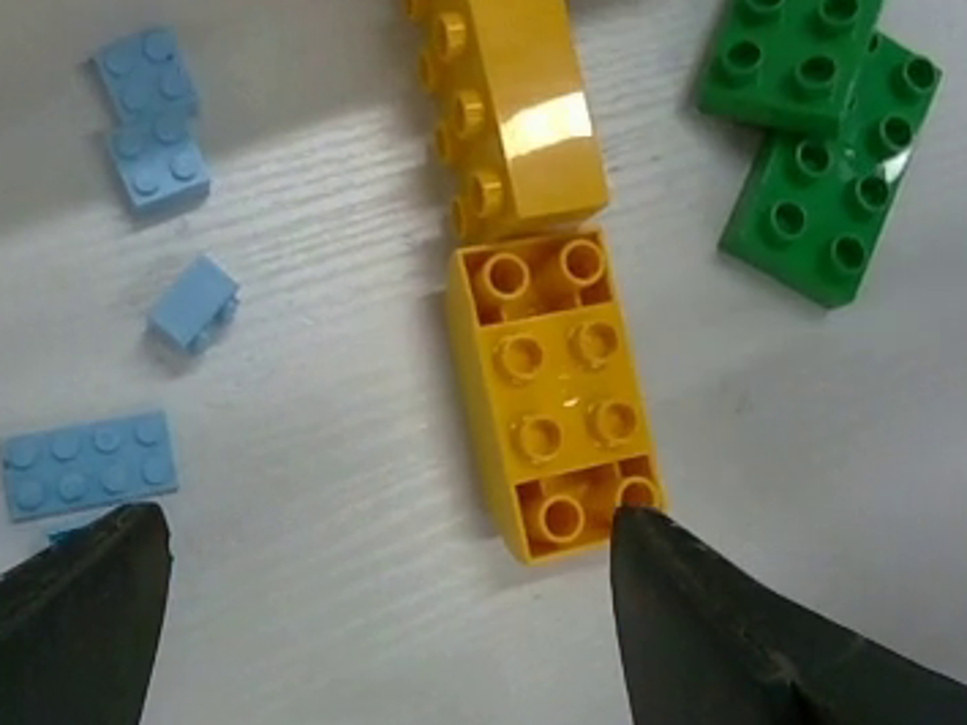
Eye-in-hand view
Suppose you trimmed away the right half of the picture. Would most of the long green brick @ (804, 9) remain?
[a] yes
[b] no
[b]

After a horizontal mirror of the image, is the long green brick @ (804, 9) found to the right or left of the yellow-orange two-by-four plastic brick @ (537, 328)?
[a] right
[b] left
[b]

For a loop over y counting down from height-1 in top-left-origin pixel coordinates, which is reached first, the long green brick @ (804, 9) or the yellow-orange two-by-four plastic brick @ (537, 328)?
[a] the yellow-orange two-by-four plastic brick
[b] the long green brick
[a]

